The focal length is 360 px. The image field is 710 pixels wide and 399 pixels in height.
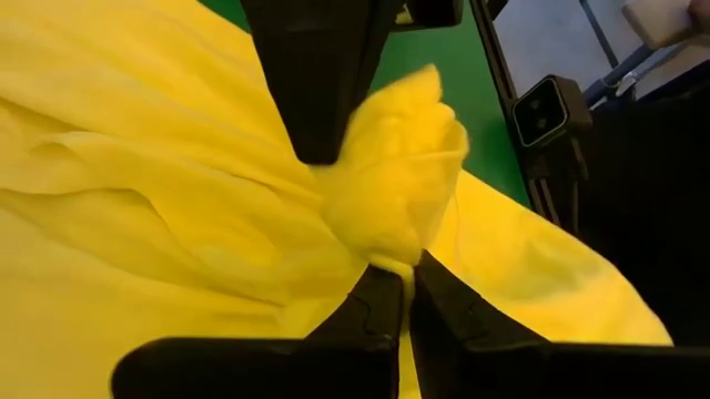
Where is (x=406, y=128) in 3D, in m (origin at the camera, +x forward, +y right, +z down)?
(0.104, 0.014, -0.022)

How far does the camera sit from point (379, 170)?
0.100m

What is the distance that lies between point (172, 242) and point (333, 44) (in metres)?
0.148

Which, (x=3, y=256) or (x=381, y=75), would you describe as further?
(x=381, y=75)

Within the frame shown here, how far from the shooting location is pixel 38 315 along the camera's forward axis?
0.161m

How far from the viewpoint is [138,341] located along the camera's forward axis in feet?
0.557

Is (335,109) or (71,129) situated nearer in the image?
(335,109)

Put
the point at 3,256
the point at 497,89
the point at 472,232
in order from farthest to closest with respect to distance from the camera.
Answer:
1. the point at 497,89
2. the point at 472,232
3. the point at 3,256

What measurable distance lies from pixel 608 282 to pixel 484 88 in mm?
190

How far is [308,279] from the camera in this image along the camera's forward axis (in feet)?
0.637

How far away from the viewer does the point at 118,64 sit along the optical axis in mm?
215

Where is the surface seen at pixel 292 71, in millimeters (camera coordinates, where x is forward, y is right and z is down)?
(95, -17, -35)

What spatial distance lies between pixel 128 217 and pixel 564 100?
29.7 centimetres

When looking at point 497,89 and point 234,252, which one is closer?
point 234,252

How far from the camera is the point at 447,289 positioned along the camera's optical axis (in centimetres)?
7.6

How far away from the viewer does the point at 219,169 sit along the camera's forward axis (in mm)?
208

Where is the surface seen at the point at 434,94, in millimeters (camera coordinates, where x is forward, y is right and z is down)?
(110, 23, -33)

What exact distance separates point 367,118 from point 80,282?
16.3 centimetres

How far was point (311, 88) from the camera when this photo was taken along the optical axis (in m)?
0.095

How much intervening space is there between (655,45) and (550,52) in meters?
1.416

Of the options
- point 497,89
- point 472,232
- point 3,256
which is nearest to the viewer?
point 3,256

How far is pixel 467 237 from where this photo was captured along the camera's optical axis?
0.248m
